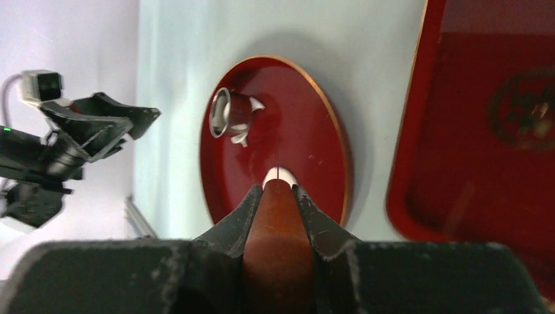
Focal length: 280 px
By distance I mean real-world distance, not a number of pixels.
dist the point at (x=277, y=112) to the point at (x=338, y=179):
12.6 cm.
deeper of the point at (x=277, y=112) and the point at (x=107, y=100):
The point at (x=107, y=100).
d(the point at (x=80, y=184), the point at (x=107, y=100)):
50.7 cm.
camera-nearest of the point at (x=476, y=94) and the point at (x=211, y=194):
The point at (x=476, y=94).
camera depth of the point at (x=80, y=184):
83.8 cm.
distance the point at (x=386, y=166) to the point at (x=211, y=194):
31.3 cm.
lens-to-point at (x=338, y=179) distance:
30.7 cm.
